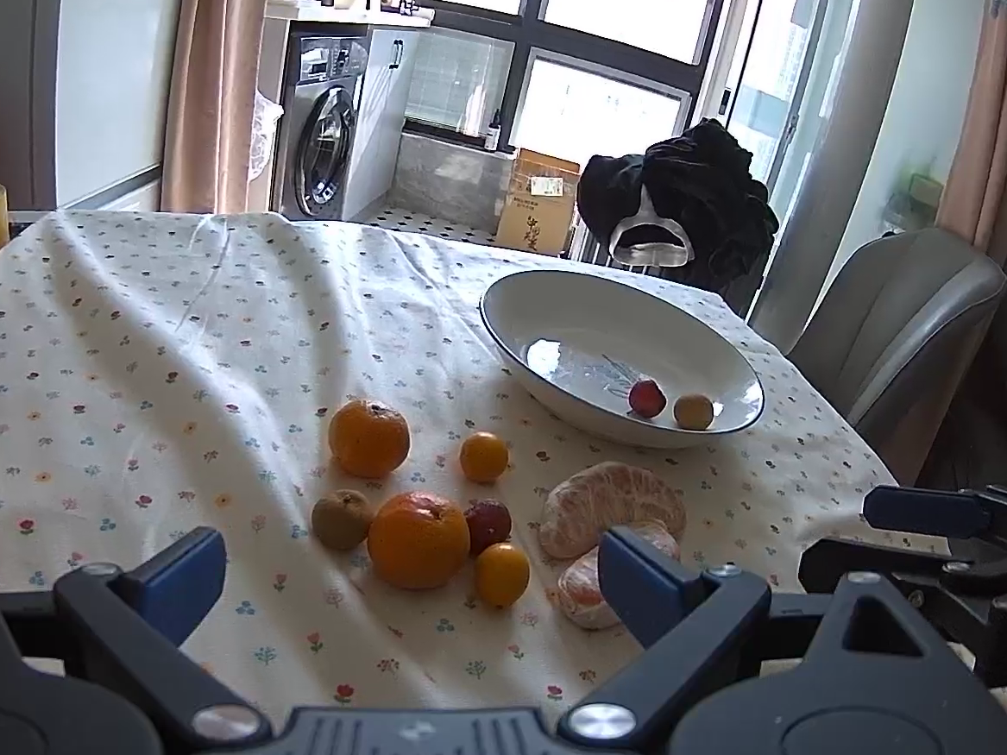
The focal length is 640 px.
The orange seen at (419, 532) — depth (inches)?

~9.8 inches

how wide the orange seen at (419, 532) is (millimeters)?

~41 millimeters

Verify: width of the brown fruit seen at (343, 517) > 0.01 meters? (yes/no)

Yes

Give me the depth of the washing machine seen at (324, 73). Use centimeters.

~171.8 centimeters

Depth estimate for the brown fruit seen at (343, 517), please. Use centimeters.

~26.1 centimeters

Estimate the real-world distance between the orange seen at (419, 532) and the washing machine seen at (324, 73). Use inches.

~70.0 inches

